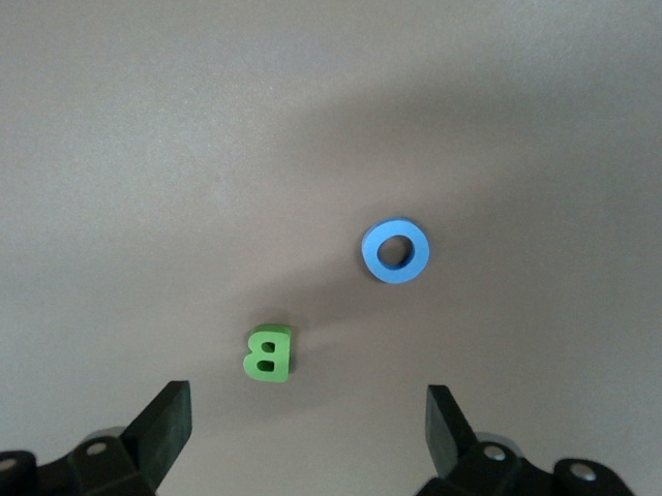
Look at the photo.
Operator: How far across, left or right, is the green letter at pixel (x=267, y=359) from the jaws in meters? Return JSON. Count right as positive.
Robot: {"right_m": -0.026}
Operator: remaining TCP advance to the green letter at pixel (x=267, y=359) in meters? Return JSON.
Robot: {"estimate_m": 0.054}
